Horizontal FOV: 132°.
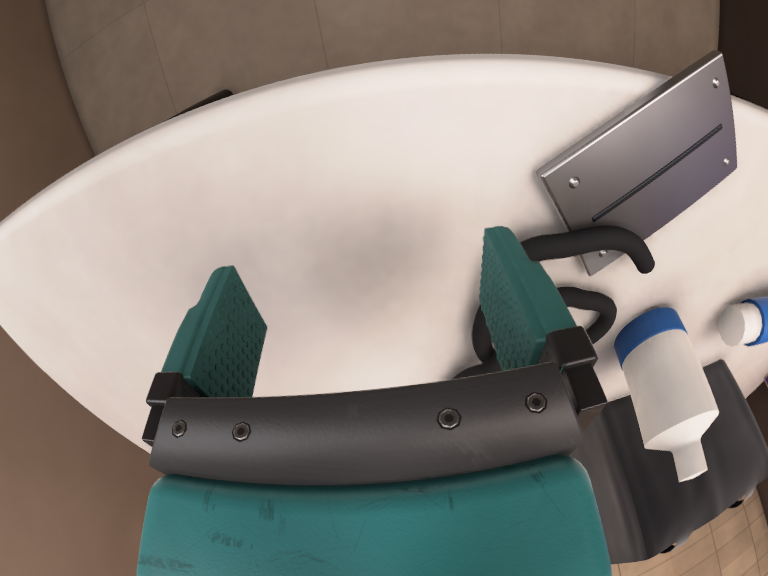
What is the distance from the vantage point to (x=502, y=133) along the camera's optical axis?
137 mm

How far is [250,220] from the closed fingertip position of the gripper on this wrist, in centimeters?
7.6

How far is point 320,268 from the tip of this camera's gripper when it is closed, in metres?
0.063

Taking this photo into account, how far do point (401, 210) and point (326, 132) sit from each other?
5.4 cm

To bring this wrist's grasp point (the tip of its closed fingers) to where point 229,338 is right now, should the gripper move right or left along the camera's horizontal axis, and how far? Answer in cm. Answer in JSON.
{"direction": "left", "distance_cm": 4.6}

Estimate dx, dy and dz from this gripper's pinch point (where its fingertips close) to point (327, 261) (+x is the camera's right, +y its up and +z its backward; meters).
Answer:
(-0.023, 0.013, -0.053)

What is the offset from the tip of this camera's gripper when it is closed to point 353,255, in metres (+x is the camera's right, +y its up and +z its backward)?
(-0.008, 0.016, -0.051)

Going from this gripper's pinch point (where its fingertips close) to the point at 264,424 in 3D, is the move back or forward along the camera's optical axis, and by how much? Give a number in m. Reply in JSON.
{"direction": "back", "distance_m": 0.068}

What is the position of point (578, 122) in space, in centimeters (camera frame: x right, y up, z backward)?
(9.5, 8.1, -13.0)

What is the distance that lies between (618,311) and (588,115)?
173mm

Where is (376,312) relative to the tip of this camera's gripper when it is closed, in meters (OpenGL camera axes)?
(0.004, -0.018, -0.082)

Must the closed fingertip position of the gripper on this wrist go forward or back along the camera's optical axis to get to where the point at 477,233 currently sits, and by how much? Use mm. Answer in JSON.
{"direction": "forward", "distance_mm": 44}

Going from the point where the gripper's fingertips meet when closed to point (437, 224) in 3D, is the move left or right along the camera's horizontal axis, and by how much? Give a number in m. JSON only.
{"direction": "right", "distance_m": 0.036}

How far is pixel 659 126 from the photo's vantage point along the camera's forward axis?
119 mm

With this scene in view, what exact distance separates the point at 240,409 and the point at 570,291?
8.03 inches

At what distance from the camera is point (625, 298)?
21.9cm

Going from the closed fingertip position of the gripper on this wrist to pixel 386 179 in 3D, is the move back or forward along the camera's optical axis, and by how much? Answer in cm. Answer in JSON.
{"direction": "forward", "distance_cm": 2.1}

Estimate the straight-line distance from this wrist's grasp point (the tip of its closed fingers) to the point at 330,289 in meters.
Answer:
0.071

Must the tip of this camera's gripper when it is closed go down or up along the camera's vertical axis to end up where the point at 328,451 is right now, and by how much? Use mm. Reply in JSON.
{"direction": "down", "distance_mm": 33}

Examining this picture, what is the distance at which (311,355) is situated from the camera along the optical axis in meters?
0.243
